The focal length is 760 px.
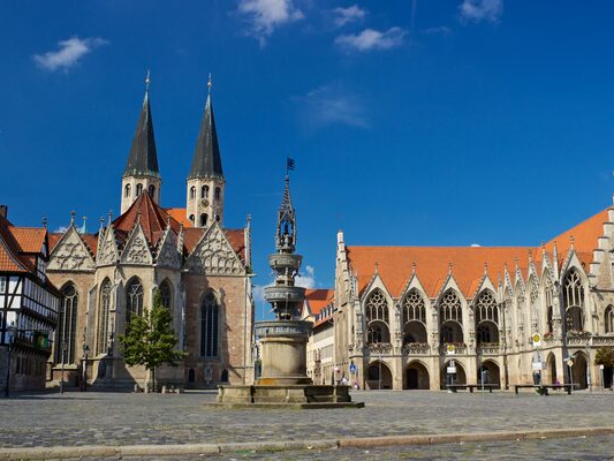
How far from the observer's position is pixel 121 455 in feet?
37.3

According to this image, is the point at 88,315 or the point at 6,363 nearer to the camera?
the point at 6,363

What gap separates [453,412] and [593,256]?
4839 cm

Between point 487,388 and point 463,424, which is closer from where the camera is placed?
point 463,424

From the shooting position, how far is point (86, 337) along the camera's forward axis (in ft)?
230

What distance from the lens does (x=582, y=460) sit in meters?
10.4

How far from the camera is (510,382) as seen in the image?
7529 centimetres

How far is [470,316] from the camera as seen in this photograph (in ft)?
257

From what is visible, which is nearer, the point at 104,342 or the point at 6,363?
the point at 6,363

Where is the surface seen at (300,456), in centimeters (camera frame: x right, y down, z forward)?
(-10, 333, 1125)

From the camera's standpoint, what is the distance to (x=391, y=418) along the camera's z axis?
1982 cm

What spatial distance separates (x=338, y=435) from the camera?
1439cm

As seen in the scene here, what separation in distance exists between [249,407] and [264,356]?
3.17m

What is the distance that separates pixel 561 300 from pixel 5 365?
4437 centimetres

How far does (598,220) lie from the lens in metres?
71.9

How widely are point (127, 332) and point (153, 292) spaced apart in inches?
170

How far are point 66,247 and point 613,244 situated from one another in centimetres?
5093

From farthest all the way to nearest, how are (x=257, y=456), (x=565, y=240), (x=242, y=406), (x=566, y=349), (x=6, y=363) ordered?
(x=565, y=240) → (x=566, y=349) → (x=6, y=363) → (x=242, y=406) → (x=257, y=456)

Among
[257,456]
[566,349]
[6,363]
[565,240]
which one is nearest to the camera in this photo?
[257,456]

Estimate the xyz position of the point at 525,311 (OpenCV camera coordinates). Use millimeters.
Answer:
(20718, 7690, 71842)

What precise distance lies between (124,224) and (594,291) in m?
45.5

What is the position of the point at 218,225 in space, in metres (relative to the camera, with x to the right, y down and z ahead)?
(-9.02, -0.53, 77.83)

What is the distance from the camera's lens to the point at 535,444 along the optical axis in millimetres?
12721
